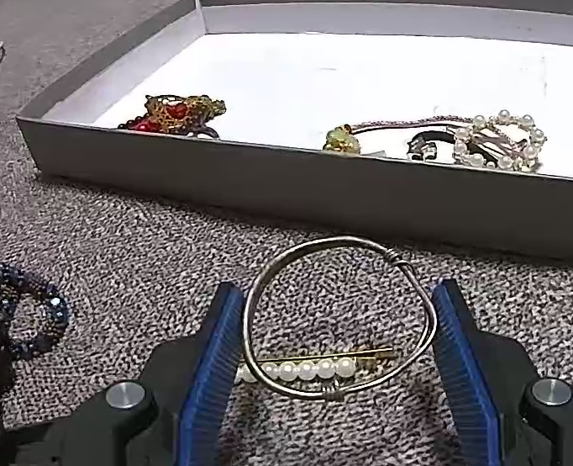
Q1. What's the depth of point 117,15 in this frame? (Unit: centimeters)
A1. approx. 46.9 centimeters

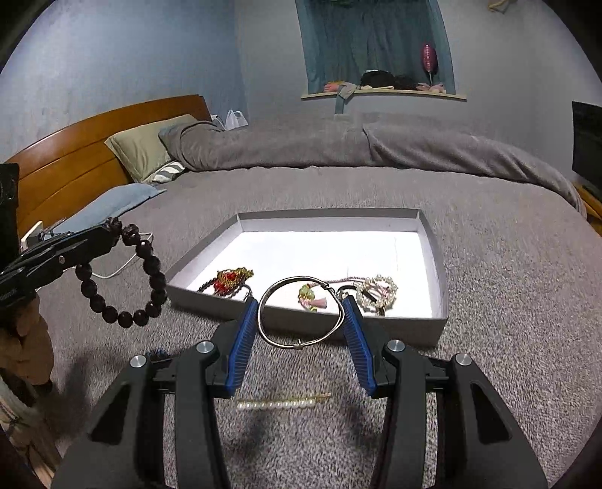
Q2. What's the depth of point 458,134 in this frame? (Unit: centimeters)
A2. approx. 54.0 centimeters

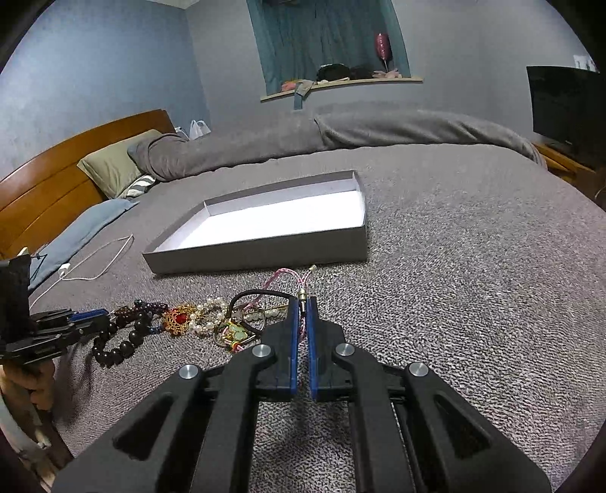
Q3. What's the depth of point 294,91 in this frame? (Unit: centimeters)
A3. approx. 194.0 centimeters

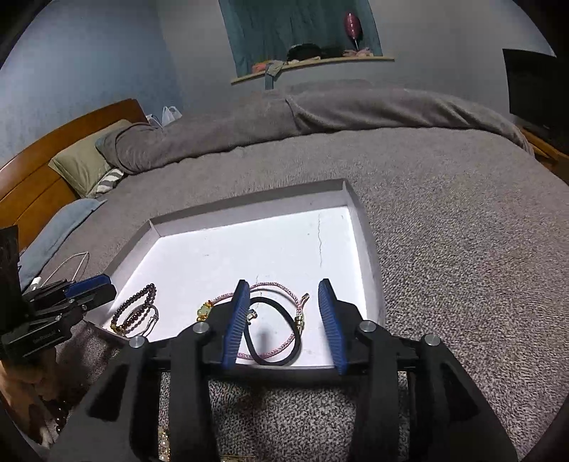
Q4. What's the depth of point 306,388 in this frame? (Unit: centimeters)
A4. approx. 10.7 centimeters

